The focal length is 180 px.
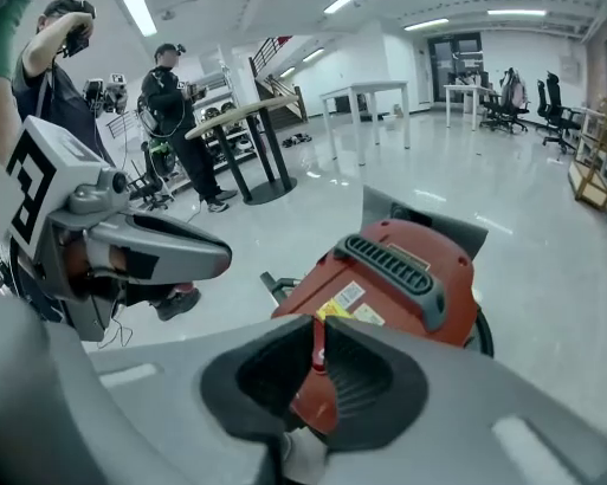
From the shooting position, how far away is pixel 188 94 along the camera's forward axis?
1.042m

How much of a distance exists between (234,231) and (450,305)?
1.342 meters

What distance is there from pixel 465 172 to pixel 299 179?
4.988 feet

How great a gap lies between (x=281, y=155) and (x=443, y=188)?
4.211 ft

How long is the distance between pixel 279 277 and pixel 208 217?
4.099ft

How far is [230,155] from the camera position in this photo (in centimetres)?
137.8

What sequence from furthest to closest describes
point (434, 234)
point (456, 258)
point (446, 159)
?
point (446, 159)
point (434, 234)
point (456, 258)

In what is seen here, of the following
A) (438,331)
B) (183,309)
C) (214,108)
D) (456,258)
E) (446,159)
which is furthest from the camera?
(214,108)

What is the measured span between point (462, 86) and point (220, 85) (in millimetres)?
4480

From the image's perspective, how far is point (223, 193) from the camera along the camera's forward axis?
1.866 meters

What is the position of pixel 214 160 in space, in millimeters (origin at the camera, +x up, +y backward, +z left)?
(1595, -3163, 1785)

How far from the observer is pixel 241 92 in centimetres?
305.1

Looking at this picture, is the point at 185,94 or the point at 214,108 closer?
the point at 185,94

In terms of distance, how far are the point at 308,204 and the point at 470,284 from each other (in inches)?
47.19

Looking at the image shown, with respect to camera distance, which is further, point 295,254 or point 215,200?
point 215,200

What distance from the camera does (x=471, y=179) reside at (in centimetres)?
97.0

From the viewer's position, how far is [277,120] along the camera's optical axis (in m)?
5.347

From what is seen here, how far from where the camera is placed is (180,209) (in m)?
2.261

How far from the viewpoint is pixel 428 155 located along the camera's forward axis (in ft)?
4.730

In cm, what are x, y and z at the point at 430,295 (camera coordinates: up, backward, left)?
(-4.9, -13.4, -11.0)

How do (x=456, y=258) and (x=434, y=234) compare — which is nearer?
(x=456, y=258)

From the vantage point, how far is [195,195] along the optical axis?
2.586 meters

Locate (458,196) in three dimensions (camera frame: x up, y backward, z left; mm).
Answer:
(276, -877, -982)
